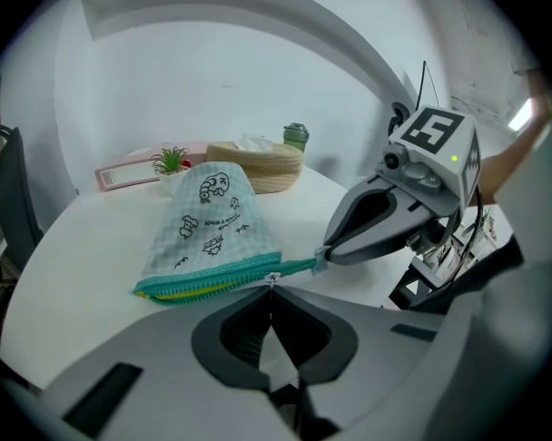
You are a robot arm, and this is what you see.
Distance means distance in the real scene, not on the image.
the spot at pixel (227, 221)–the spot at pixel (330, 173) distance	94.8 cm
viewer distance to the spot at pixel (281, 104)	51.4 cm
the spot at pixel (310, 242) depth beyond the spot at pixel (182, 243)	7.0 cm
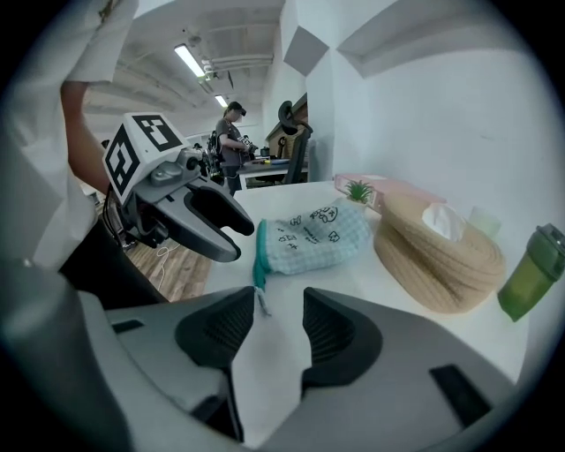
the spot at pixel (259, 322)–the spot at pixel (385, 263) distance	19.5 cm
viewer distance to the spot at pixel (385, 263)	17.0 cm
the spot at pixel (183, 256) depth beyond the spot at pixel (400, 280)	111.5 cm
